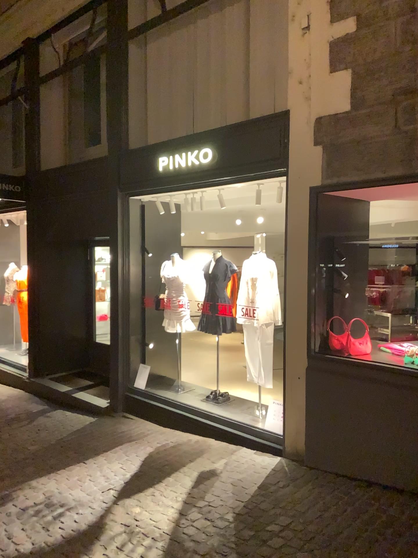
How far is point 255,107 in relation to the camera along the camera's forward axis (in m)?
4.35

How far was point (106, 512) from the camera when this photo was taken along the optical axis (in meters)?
3.39

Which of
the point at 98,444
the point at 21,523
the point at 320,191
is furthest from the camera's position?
the point at 98,444

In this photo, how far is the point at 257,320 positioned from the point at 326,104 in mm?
2009

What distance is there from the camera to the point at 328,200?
13.8ft

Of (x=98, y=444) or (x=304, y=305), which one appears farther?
(x=98, y=444)

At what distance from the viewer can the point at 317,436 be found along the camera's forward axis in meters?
3.89

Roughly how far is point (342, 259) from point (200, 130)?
196 centimetres

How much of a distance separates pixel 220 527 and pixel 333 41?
3.73 m

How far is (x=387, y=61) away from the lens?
3.43 meters

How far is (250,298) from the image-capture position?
15.6 ft

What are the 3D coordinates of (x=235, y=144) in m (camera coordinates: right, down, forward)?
(0.26, -1.25, 4.51)

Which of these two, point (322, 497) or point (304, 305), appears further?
point (304, 305)

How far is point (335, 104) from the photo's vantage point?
3736 millimetres

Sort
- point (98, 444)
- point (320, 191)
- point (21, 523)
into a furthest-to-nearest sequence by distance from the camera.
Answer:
point (98, 444)
point (320, 191)
point (21, 523)

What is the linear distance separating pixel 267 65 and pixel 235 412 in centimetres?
346

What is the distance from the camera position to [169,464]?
416 cm

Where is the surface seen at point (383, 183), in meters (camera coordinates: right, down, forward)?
(1.34, -0.69, 3.57)

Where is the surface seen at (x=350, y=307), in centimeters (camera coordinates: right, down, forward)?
(131, 32, 426)

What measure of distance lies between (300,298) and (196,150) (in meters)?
1.95

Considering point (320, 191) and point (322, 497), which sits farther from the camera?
point (320, 191)

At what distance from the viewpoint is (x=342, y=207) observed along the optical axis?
4.34 metres

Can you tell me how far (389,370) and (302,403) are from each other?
85 cm
